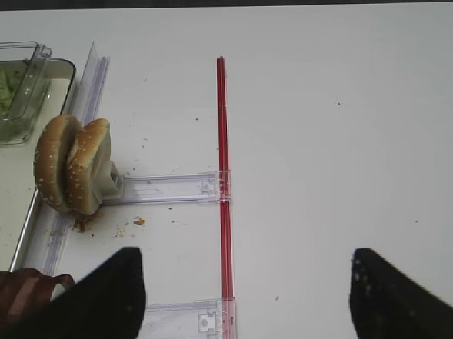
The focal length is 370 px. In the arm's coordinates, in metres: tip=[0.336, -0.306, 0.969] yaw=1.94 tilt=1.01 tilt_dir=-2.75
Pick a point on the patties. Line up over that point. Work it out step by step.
Patties: at (23, 288)
Spot straight below the gripper: below the image
Gap right in the image ≈ -0.153 m
Gap up in the image ≈ 0.043 m
Image right, in the arm's axes = (cos(yaw), sin(yaw)) = (cos(1.94), sin(1.94)) = (-0.361, 0.933)
Image up, in the arm's axes = (-sin(yaw), cos(yaw)) = (-0.933, -0.361)
Move = gap right × image right + gap up × image up = -0.153 × (-0.361, 0.933) + 0.043 × (-0.933, -0.361) = (0.015, -0.158) m
New position = tip + move = (0.336, -0.306) + (0.015, -0.158) = (0.351, -0.464) m
Distance to move = √(0.015² + (-0.158)²) = 0.159 m
Lined up before moving (within 0.02 m)? 0.159 ≥ 0.02, so no
